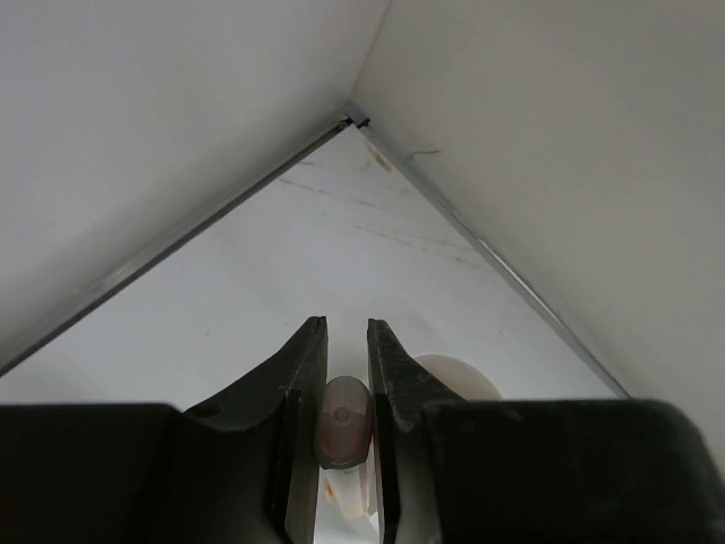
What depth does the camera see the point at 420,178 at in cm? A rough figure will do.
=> 55 cm
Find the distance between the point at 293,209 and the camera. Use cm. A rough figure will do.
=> 46 cm
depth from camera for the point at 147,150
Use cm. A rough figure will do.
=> 30 cm
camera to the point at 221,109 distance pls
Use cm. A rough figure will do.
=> 33 cm
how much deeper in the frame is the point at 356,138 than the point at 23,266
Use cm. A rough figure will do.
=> 24 cm
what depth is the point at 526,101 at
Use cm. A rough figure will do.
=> 42 cm
